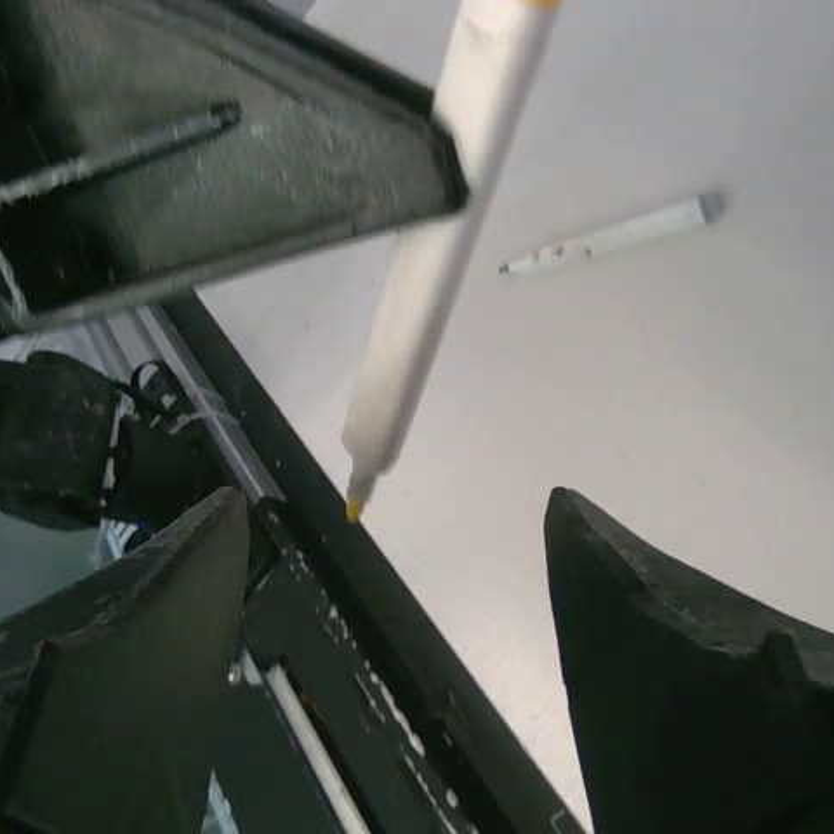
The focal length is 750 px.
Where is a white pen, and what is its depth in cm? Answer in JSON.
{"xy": [499, 35], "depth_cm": 9.5}
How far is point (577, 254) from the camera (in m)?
0.37
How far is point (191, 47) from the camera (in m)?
0.11
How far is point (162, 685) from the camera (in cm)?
9.3
